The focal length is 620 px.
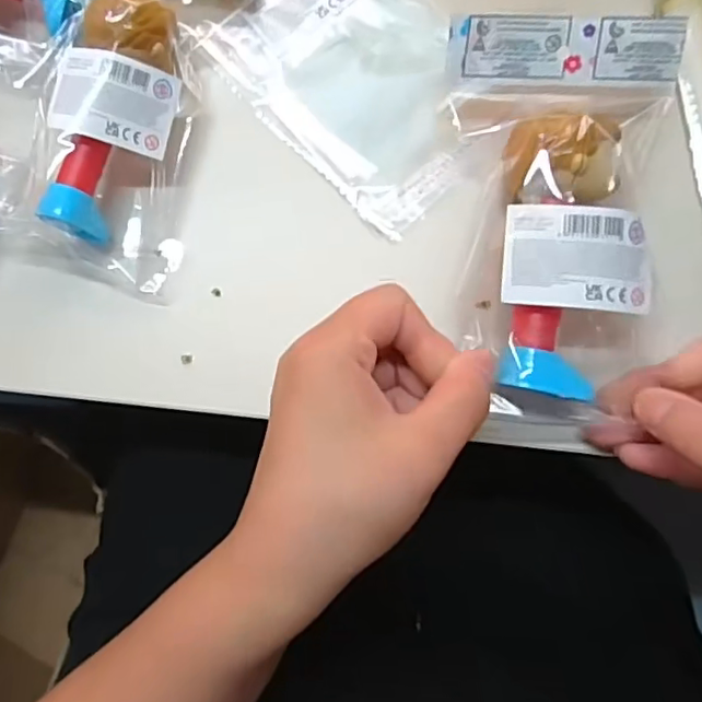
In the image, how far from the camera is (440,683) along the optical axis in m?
0.431

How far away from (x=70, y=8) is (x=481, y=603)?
43.4cm

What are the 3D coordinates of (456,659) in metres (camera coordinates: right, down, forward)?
(0.062, 0.191, 0.435)

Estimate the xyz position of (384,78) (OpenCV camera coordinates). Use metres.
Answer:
(0.016, -0.137, 0.300)

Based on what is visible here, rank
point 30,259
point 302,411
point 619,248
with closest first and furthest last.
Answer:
point 302,411
point 619,248
point 30,259

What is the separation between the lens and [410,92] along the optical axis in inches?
11.75

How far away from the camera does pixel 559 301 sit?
0.259 metres

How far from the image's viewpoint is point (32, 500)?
1.036 meters

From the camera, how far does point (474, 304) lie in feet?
0.969

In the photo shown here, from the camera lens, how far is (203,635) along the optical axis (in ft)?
0.790

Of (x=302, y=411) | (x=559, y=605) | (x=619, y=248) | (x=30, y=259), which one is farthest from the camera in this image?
(x=559, y=605)

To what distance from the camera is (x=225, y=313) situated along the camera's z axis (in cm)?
29.7

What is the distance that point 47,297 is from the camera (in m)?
0.296

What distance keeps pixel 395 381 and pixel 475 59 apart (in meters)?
0.147

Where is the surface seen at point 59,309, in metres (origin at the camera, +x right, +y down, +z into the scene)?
(-0.148, -0.021, 0.297)

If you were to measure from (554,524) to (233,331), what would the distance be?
0.881 feet

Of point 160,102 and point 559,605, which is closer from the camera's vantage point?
point 160,102

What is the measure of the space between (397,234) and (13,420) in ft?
1.674

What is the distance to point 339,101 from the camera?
302 mm

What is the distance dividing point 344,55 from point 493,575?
34.0cm

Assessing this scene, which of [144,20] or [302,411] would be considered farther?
[144,20]

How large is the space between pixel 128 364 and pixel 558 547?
0.305 metres

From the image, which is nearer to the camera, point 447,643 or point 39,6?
point 39,6
